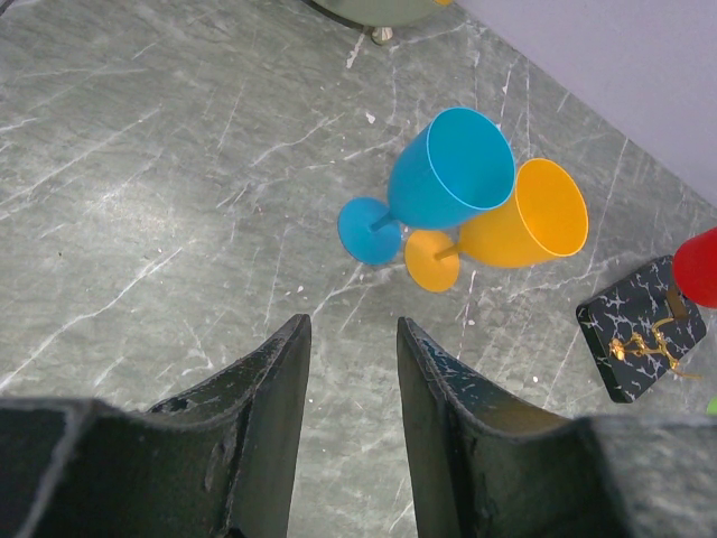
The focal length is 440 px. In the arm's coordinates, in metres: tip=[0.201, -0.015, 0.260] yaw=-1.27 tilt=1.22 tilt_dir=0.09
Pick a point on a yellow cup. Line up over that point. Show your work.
Yellow cup: pixel (541, 224)
Where the gripper would land: (220, 372)
Offset right in the image ~ 0.248 m
Offset up in the image ~ 0.132 m
Image right, in the arm's axes = (cos(yaw), sin(yaw)) = (cos(-1.27), sin(-1.27)) = (0.296, -0.955)
Image up, in the arm's axes = (-sin(yaw), cos(yaw)) = (0.955, 0.296)
Move = offset right * image right + offset up * image up = 0.248 * (0.296, -0.955) + 0.132 * (0.955, 0.296) = (0.199, -0.198) m
New position = tip + move = (0.201, -0.015) + (0.199, -0.198) = (0.400, -0.213) m
Distance to move = sqrt(0.199**2 + (-0.198)**2) = 0.281 m
Lined up already (within 0.02 m)? 0.281 >= 0.02, so no
